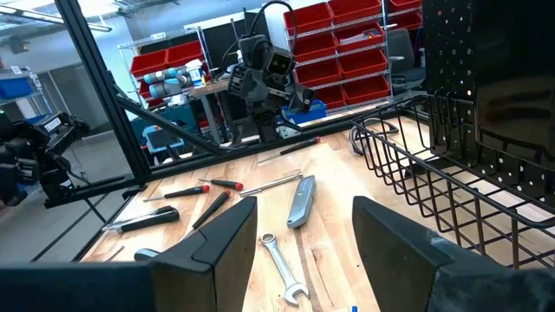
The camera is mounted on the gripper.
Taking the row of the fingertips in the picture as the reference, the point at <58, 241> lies below it.
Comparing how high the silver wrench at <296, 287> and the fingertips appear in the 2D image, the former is lower.
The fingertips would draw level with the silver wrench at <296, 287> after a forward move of 138 millimeters.
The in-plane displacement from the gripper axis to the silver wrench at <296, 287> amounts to 8 millimeters to the right and 183 millimeters down.
